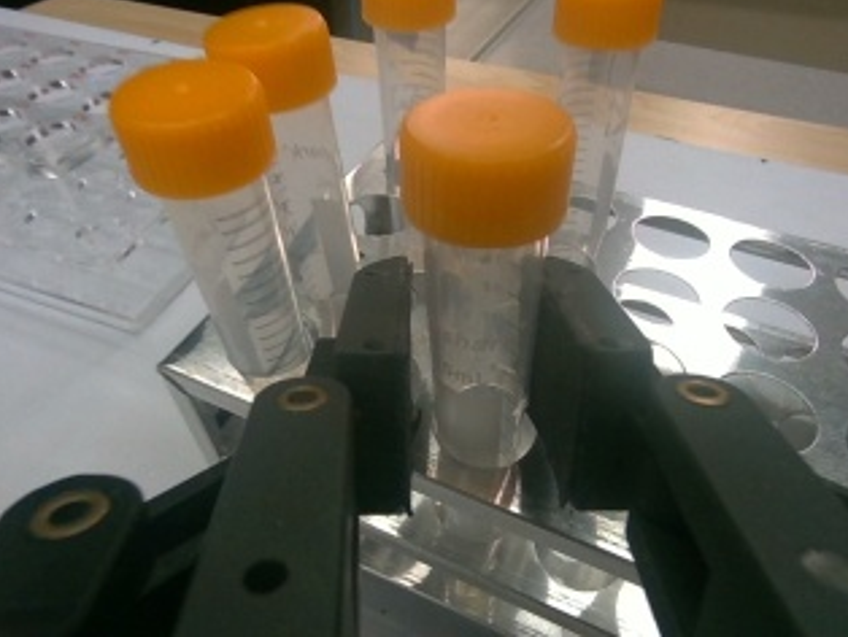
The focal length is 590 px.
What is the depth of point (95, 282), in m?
0.225
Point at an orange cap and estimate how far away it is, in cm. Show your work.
Pixel: (495, 182)
Edge pixels: (403, 168), (571, 168)
Span in the image = 571 − 403 = 168 px
Actual span ≈ 1.7 cm
Distance from the camera = focal length × actual span ÷ span in the image = 590 × 1.7 ÷ 168 = 6.0 cm
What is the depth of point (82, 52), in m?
0.228
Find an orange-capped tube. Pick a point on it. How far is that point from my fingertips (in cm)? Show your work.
Where the fingertips would meet: pixel (472, 347), depth ≈ 11.2 cm
Orange-capped tube: pixel (190, 103), depth ≈ 7.6 cm
Forward = object depth − fingertip depth = 7.6 − 11.2 = -3.6 cm
Right of the fingertips ≈ -4.0 cm
Down from the fingertips ≈ -3.4 cm
Distance = √(forward² + right² + down²) = √((-3.6)² + (-4.0)² + (-3.4)²) = 6.4 cm
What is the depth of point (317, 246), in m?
0.123
